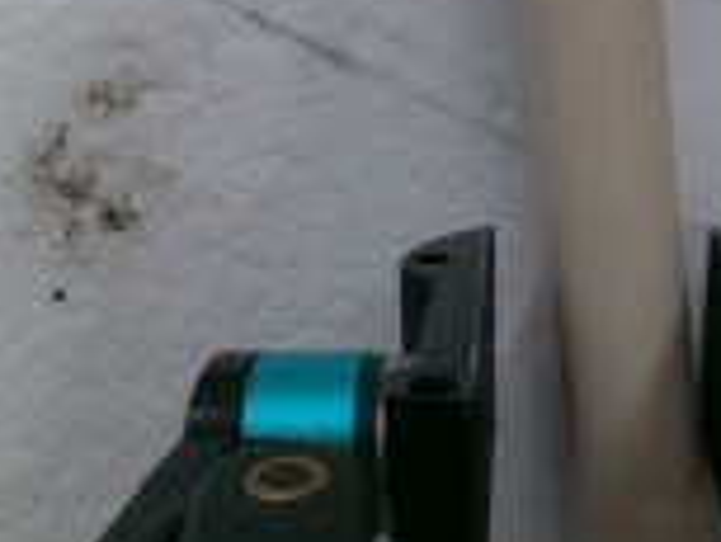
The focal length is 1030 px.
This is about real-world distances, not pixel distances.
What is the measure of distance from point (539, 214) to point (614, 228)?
22mm

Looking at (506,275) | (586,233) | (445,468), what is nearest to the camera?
(445,468)

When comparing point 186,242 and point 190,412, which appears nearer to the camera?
point 190,412

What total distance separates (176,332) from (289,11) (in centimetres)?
3.8

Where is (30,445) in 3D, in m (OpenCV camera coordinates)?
(-0.035, 0.019, 0.117)

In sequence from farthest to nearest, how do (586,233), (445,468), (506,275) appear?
(506,275) > (586,233) > (445,468)

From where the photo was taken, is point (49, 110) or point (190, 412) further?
point (49, 110)

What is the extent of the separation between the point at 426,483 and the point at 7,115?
0.242 feet

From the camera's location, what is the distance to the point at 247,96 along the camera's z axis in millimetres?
117

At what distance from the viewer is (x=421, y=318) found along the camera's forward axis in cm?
8.6

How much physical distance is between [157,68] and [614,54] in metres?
0.053

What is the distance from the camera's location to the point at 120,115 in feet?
0.389

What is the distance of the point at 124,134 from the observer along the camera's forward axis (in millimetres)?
118

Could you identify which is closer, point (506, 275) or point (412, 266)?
point (412, 266)

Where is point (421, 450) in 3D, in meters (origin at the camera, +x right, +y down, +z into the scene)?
(0.004, 0.012, 0.069)

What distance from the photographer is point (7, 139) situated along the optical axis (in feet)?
0.394

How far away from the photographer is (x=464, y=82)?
11.4 cm

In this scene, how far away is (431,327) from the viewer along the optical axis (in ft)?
0.252

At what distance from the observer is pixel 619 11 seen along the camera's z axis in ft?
0.296

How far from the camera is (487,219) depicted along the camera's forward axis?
4.41 inches

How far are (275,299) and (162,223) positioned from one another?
1.5 cm

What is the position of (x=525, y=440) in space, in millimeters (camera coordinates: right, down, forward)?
(18, 18, 109)
